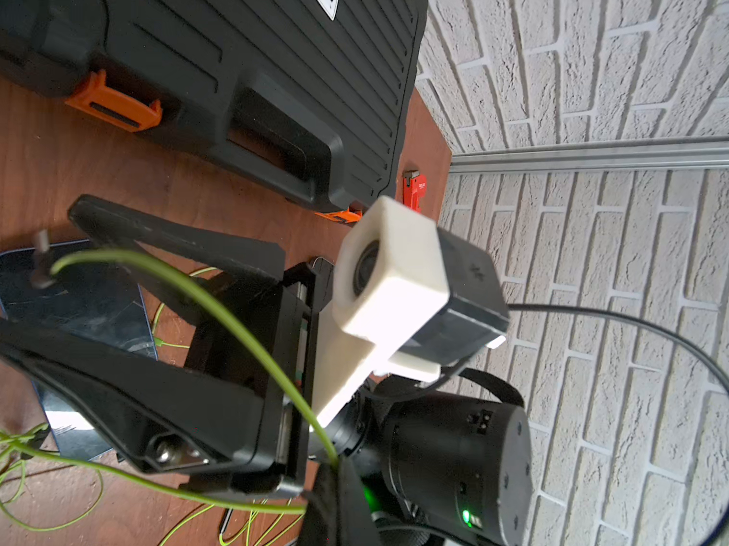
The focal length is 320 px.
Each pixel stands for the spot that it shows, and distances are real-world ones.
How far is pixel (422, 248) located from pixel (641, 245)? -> 73.8 cm
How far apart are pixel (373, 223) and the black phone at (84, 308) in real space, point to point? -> 22.3 cm
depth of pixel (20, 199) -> 17.8 cm
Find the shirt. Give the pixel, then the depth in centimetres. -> Not in this picture
